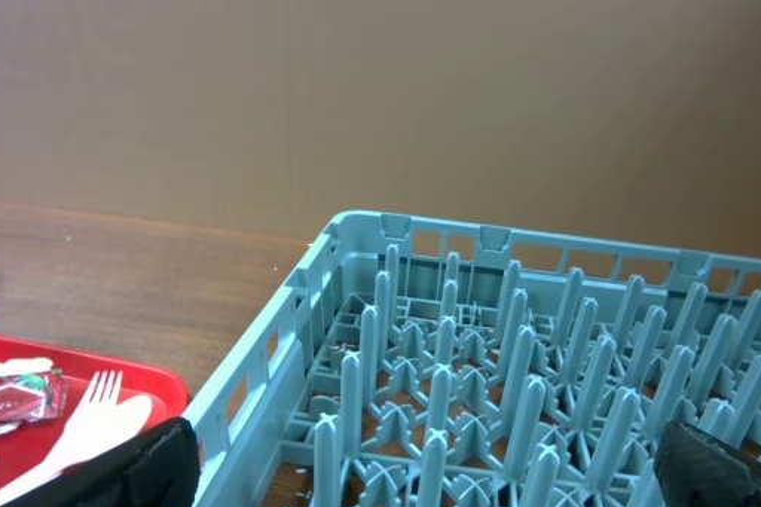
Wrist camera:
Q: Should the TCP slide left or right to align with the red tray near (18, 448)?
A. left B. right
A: A
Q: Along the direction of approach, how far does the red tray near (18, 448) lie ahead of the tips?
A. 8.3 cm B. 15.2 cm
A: B
